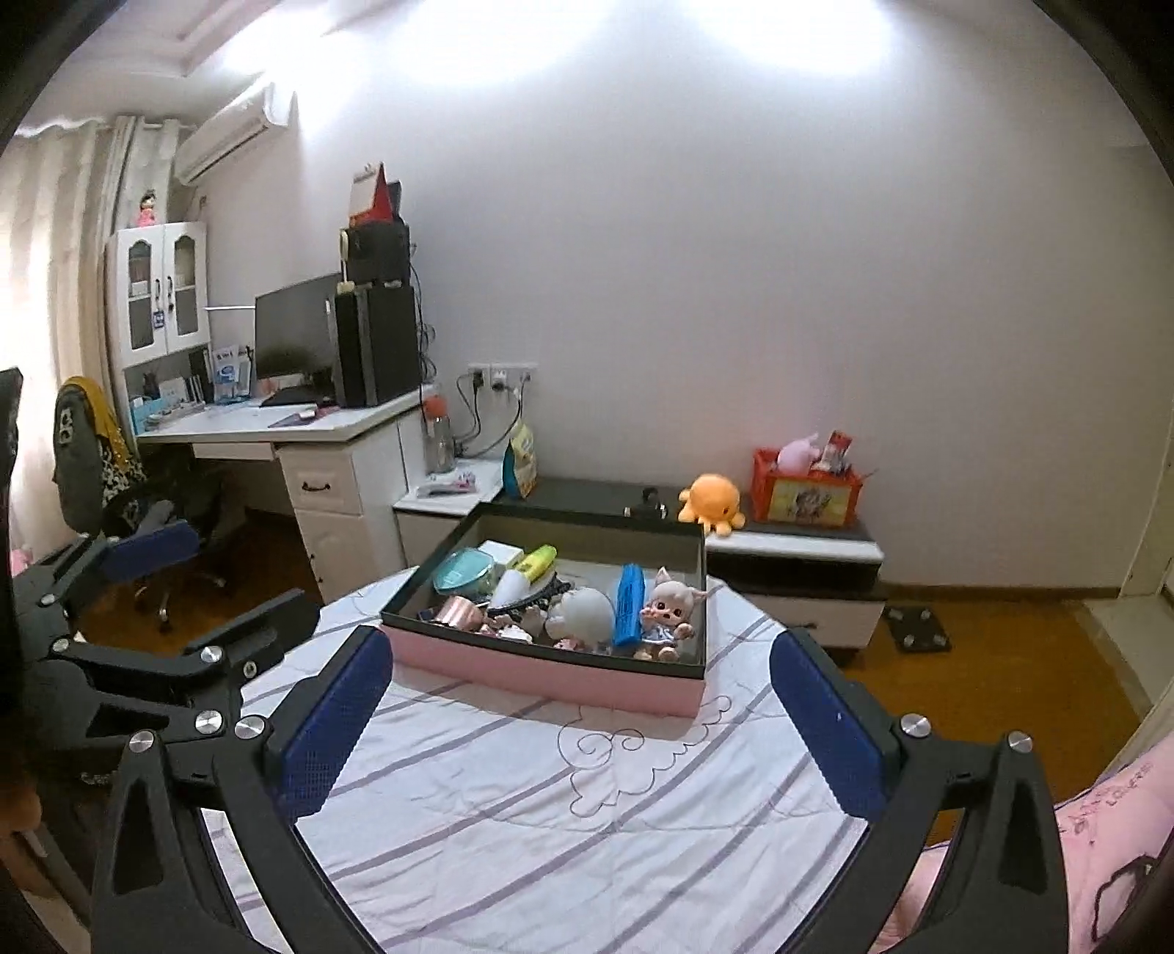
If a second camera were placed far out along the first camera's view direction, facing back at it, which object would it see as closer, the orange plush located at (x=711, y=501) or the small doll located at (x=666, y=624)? the orange plush
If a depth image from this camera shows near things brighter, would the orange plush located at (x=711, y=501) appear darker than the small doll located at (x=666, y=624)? yes
